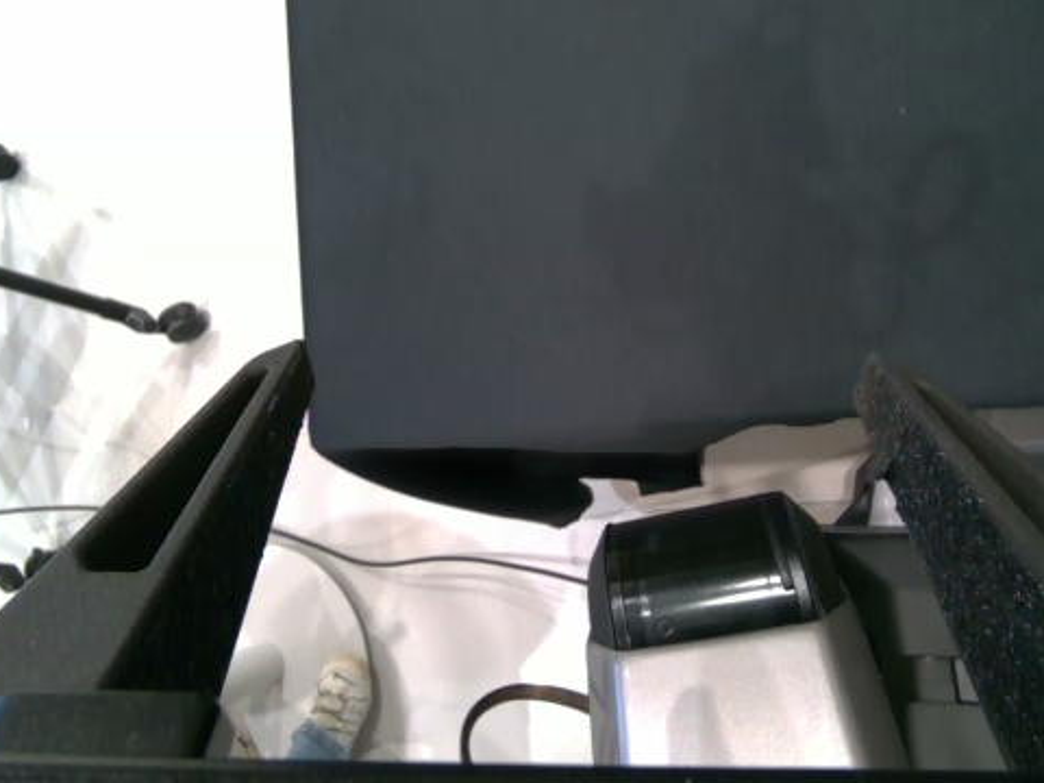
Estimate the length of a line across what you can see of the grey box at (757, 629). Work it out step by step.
Physical size ≈ 9.1 cm
Opposite edges: (590, 628), (864, 631)
Apparent size = √((864 - 590)² + (631 - 628)²) = 274 px
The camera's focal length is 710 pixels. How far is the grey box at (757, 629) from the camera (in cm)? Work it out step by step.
Depth = focal length × physical size / apparent size = 710 × 9.1 / 274 = 23.6 cm
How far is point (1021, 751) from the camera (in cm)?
8.3
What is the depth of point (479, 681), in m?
1.224
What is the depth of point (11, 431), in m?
1.679
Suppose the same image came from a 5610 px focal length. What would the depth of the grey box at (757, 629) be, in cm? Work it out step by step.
Depth = focal length × physical size / apparent size = 5610 × 9.1 / 274 = 186.3 cm
